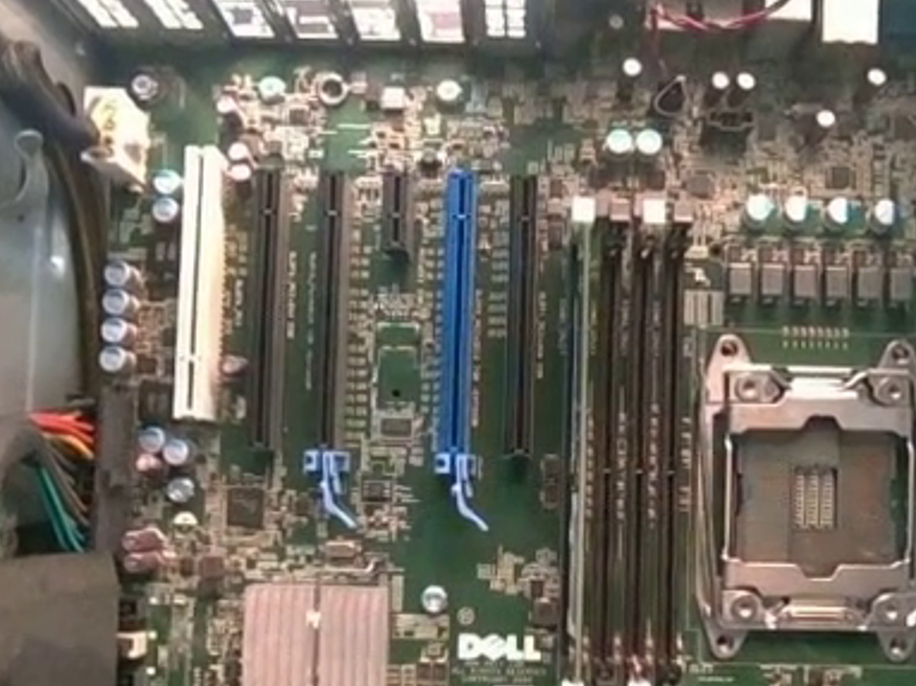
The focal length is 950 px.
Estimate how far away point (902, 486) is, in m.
0.306
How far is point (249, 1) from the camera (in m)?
0.284
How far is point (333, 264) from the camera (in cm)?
30.0
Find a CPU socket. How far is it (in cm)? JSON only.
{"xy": [807, 472], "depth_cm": 30.6}
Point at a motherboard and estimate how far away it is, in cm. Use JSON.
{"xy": [615, 409], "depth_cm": 30.6}
